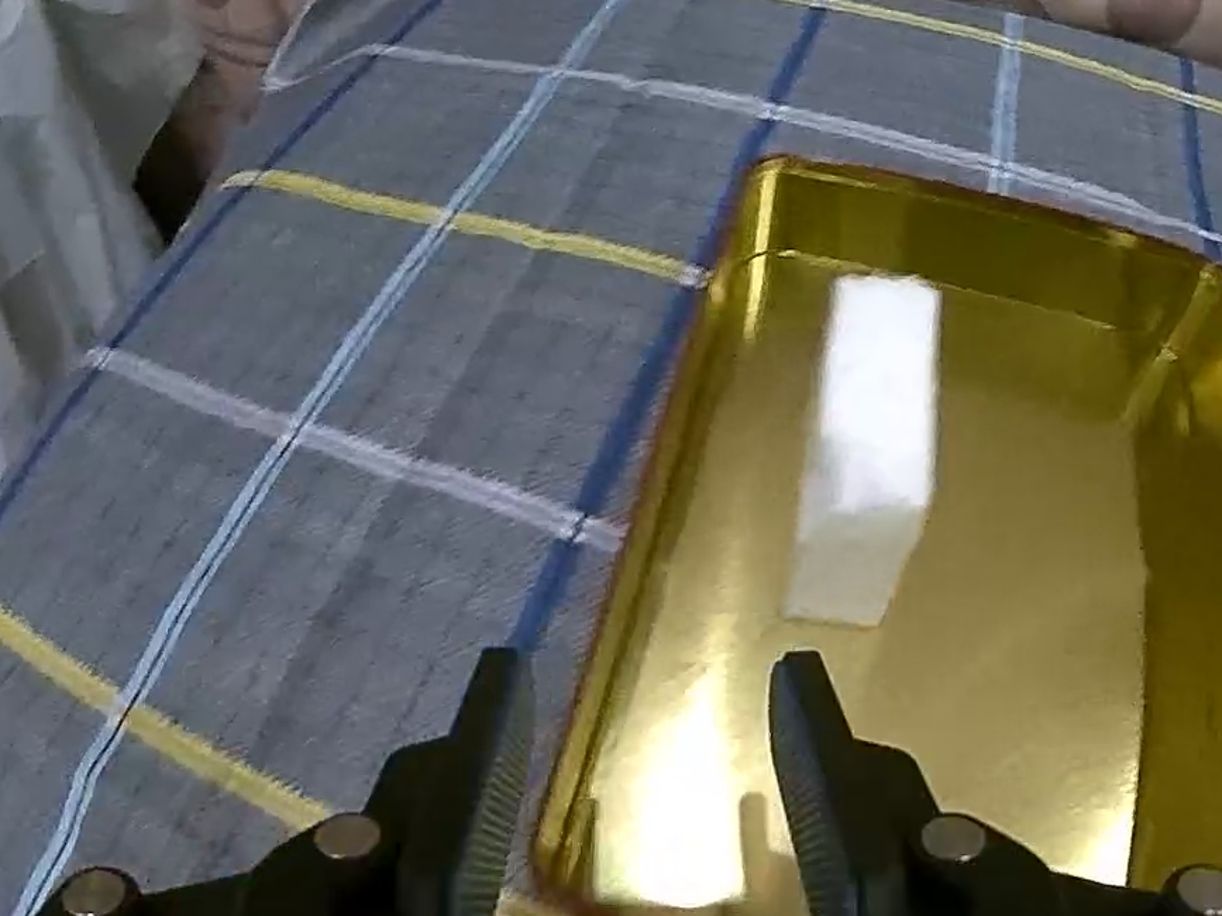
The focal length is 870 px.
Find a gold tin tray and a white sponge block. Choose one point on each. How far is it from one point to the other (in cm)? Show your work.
Gold tin tray: at (1081, 660), depth ≈ 22.2 cm
White sponge block: at (870, 462), depth ≈ 18.5 cm
Gap across the image ≈ 9.7 cm
Depth gap = 22.2 - 18.5 = 3.7 cm
Distance = √(gap across the image² + depth gap²) = √(9.7² + 3.7²) = 10.4 cm
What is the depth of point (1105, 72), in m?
0.380
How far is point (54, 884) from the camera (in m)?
0.184
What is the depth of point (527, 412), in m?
0.277
